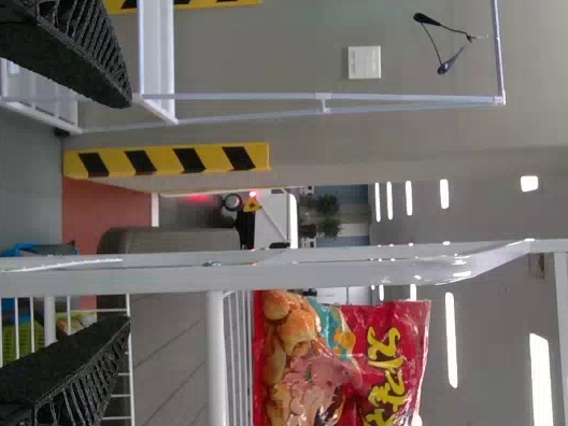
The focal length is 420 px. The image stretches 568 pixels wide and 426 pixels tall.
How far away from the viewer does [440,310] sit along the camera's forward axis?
5.438 meters

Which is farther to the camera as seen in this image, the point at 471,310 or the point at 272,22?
the point at 471,310

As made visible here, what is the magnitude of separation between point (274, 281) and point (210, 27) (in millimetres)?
1634

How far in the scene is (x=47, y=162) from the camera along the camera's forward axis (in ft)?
5.033

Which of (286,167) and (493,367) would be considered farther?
(493,367)

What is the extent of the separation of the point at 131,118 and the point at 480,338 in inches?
156.13

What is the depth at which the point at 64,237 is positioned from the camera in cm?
157.5

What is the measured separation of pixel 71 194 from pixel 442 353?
504.7 centimetres

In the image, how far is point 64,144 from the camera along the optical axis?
5.217 feet

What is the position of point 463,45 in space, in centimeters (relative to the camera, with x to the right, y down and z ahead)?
(65.3, -61.1, 150.7)

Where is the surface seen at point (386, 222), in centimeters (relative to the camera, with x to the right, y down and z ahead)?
(183.8, 16.3, 750.4)

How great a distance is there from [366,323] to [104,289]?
0.887 ft

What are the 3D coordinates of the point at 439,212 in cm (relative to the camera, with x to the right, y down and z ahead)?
(203.8, -0.7, 546.8)

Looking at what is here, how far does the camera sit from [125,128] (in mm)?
1593

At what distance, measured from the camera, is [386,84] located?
1.574m

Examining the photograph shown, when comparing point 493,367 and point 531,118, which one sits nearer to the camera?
point 531,118

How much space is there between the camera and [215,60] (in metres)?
1.687

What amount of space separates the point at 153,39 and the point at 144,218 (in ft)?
3.179

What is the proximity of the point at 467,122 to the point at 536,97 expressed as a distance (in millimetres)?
264

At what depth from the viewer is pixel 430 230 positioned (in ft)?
18.810

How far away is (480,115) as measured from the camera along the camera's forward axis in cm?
154.1
